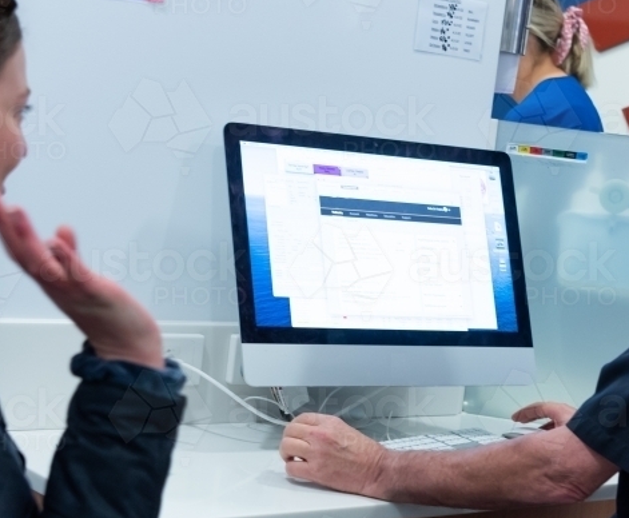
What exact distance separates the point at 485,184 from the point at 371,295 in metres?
0.33

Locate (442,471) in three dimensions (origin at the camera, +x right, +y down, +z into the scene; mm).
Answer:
(173, 288, 1664)

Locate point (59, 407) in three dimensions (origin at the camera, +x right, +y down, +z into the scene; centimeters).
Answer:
(-40, 23, 192)

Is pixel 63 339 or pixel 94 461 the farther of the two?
pixel 63 339

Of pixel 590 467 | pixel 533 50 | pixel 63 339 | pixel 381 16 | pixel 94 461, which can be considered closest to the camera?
pixel 94 461

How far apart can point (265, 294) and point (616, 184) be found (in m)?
0.82

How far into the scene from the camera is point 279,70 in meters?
2.17

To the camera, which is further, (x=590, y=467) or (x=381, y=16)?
(x=381, y=16)

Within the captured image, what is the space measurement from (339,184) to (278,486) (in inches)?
21.2

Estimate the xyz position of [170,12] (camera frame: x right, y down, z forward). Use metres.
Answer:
(-0.24, -0.40, 2.03)

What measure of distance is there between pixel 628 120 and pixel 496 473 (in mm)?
1882

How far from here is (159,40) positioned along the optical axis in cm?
203

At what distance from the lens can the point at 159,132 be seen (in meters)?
2.04

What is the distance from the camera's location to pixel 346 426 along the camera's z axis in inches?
68.3

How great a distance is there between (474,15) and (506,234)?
1.58 ft

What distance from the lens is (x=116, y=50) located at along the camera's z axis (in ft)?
6.50

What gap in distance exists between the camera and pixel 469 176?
2143 millimetres

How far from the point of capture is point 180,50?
2.05 metres

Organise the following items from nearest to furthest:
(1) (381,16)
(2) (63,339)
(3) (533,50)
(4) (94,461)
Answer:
1. (4) (94,461)
2. (2) (63,339)
3. (1) (381,16)
4. (3) (533,50)

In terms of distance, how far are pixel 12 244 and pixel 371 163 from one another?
1.09m

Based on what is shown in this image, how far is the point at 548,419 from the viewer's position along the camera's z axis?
7.18 feet

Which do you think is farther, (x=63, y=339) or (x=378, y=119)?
(x=378, y=119)

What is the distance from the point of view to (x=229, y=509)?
1515 millimetres
